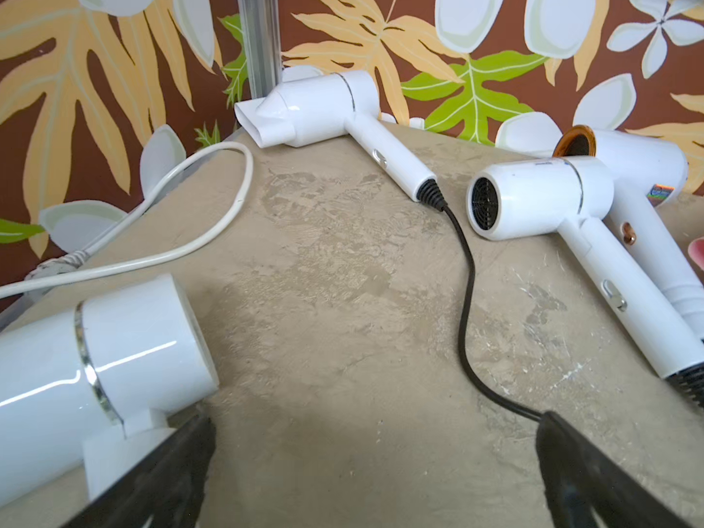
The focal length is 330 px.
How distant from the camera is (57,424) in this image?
0.471ft

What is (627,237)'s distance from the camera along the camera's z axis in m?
0.283

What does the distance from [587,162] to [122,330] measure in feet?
1.174

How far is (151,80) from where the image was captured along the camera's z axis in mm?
344

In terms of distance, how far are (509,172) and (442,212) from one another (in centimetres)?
7.9

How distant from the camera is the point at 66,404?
0.144 meters

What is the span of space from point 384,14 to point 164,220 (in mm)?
364

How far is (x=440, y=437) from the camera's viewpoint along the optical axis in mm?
193

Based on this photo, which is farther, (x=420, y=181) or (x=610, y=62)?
(x=610, y=62)

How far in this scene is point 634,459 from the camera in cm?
18.7

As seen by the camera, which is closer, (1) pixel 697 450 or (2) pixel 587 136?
(1) pixel 697 450

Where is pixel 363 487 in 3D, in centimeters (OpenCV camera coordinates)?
(0.7, 10.9, 17.6)

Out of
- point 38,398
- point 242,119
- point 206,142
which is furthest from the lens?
point 206,142

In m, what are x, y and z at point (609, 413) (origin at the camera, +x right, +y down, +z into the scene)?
(0.168, 0.091, 0.205)

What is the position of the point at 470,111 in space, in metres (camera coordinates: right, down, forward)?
(0.176, -0.211, 0.462)

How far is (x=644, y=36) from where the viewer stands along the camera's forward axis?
1.131ft

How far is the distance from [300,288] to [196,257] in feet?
0.289

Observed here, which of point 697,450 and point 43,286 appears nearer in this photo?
point 697,450

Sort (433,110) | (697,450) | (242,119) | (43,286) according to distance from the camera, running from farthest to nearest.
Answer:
1. (433,110)
2. (242,119)
3. (43,286)
4. (697,450)

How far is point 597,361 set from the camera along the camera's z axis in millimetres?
227

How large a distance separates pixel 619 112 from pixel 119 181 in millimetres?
598

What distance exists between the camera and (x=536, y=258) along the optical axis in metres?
0.294

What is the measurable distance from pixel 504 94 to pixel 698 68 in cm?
21.5
